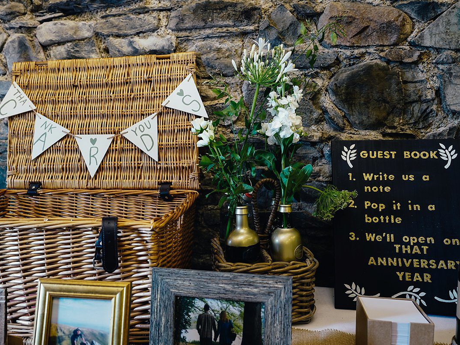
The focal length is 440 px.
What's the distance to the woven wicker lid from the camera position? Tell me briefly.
Somewhere near 1250 millimetres.
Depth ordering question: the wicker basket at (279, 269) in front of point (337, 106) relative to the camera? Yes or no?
Yes
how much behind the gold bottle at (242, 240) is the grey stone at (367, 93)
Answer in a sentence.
It's 203 millimetres deeper.
